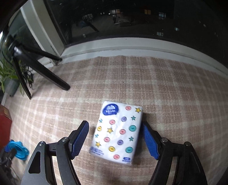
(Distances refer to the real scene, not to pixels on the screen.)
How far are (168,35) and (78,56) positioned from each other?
0.852 ft

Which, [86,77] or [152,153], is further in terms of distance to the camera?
[86,77]

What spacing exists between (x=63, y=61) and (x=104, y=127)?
24.3 cm

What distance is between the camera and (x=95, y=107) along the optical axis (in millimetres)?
139

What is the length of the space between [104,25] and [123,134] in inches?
9.55

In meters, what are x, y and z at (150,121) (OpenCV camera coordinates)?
(0.053, 0.032, 0.118)

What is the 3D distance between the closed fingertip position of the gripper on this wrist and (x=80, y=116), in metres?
0.058

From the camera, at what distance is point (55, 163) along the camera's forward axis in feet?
0.323

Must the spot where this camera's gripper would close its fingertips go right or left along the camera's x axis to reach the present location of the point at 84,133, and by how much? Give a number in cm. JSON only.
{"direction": "left", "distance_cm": 3.7}

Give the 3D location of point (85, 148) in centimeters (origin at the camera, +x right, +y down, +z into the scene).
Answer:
(-4.3, 7.3, 11.1)

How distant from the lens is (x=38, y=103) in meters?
0.165

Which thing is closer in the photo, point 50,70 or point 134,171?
point 134,171

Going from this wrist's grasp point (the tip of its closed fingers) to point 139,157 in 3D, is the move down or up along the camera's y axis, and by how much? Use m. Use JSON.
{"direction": "down", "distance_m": 0.043}

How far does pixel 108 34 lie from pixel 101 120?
217 mm

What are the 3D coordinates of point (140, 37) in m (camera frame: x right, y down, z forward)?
(0.069, -0.165, 0.185)

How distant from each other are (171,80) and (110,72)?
0.411 feet

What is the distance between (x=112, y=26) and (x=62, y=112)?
231 mm

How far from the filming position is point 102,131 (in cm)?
9.9

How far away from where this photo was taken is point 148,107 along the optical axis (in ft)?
0.419

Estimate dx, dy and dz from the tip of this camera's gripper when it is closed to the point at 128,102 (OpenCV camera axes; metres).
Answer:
(0.021, -0.031, 0.006)

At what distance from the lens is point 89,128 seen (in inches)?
4.92

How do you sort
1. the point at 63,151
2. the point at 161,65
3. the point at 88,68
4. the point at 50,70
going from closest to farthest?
the point at 63,151 → the point at 161,65 → the point at 88,68 → the point at 50,70

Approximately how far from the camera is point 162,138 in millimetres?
73

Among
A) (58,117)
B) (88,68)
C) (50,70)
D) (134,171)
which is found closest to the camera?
(134,171)

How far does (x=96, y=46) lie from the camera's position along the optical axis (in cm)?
20.3

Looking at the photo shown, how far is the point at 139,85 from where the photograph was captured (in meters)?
0.147

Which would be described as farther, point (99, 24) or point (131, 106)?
point (99, 24)
